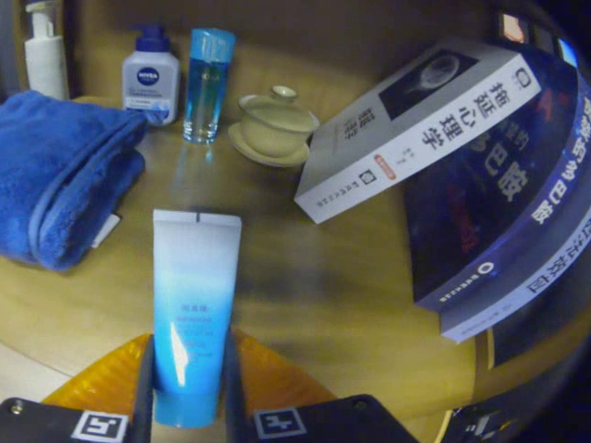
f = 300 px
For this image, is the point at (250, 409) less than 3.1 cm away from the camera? No
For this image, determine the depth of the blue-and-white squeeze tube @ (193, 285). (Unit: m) Roughly 0.118 m
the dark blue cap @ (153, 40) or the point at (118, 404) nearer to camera The point at (118, 404)
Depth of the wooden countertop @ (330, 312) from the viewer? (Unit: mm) Roughly 203 mm
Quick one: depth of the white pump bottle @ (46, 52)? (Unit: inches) Roughly 6.9 in
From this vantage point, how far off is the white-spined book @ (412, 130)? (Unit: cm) Roughly 18.5 cm
